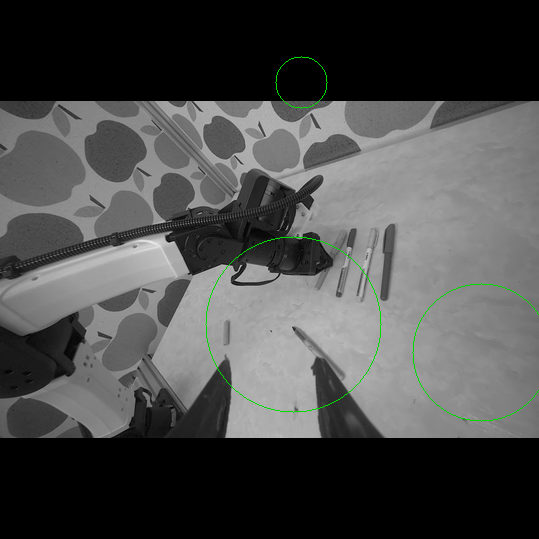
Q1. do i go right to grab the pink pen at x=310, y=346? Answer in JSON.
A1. {"estimate": true}

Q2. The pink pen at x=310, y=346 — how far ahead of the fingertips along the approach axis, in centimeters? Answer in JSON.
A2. {"estimate_cm": 17.8}

